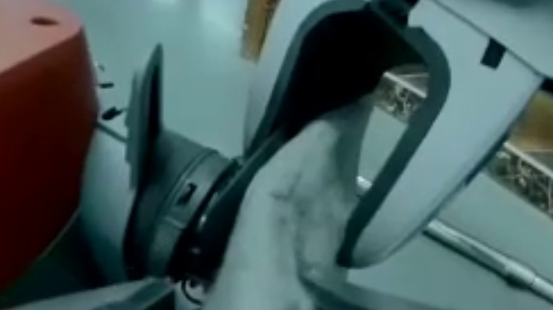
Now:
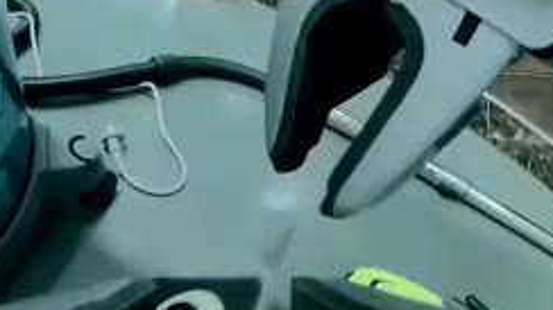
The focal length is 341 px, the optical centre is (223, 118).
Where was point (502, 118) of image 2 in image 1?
out of view
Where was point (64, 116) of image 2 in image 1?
hidden
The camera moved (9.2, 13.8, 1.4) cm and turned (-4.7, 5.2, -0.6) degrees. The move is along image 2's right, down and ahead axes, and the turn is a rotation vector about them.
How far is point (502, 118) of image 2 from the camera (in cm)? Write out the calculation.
Same point in image 1: out of view, so can't triangulate
Estimated depth ≈ 67.9 cm
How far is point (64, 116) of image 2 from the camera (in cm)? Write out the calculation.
Same point in image 1: hidden, so can't triangulate
Estimated depth ≈ 52.0 cm
